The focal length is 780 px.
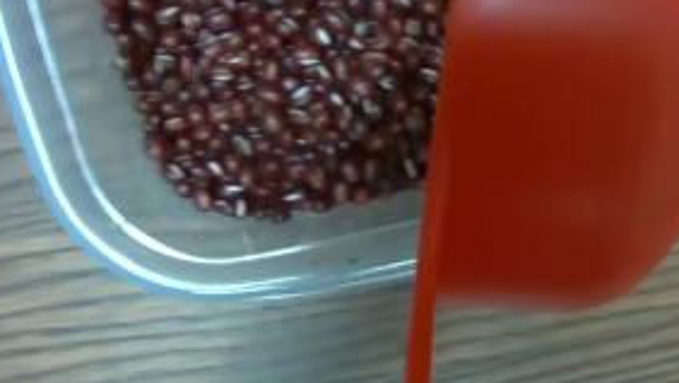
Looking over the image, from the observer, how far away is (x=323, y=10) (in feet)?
0.73

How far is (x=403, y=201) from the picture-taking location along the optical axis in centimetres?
21.7

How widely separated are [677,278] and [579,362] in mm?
45

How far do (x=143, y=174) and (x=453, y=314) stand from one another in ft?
0.35

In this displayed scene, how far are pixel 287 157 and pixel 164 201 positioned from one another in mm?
48

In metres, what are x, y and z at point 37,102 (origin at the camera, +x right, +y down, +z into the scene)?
(-0.065, -0.019, 0.179)

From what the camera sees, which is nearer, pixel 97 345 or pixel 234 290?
pixel 234 290

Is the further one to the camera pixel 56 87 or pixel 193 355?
pixel 193 355

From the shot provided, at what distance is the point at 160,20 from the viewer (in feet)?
0.73

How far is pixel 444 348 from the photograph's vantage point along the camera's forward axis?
0.853 feet

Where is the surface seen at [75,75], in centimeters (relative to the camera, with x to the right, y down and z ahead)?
(-7.8, -3.4, 24.7)

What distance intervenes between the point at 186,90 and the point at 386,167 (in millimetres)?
59

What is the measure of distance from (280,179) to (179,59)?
0.04m

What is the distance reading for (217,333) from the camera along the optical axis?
26.1 cm

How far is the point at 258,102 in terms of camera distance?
0.729 ft

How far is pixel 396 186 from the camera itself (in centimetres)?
21.6

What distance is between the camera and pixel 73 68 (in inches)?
9.73

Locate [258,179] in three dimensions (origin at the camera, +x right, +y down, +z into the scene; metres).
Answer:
(-0.021, -0.003, 0.221)

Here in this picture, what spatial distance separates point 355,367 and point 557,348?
7.0 centimetres

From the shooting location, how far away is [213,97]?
22.4cm

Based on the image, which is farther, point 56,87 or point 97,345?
point 97,345
